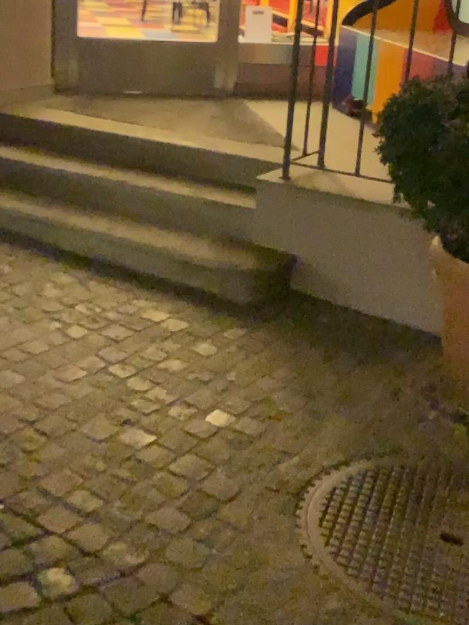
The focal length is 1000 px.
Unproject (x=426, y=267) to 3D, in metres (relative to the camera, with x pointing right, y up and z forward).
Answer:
(0.56, 0.13, 2.93)

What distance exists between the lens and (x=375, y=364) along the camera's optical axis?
10.8ft

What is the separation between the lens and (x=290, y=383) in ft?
10.2

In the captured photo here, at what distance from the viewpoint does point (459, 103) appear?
107 inches

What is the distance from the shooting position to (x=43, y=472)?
2522 mm

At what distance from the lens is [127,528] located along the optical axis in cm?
235

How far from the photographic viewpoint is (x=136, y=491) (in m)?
2.50

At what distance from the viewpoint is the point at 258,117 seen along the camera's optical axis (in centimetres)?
490

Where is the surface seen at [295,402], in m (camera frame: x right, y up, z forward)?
(0.18, -0.26, 3.00)

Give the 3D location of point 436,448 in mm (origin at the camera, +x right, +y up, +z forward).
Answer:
(554, -372, 2819)

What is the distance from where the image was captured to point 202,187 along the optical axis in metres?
4.19

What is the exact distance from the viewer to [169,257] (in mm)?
3826
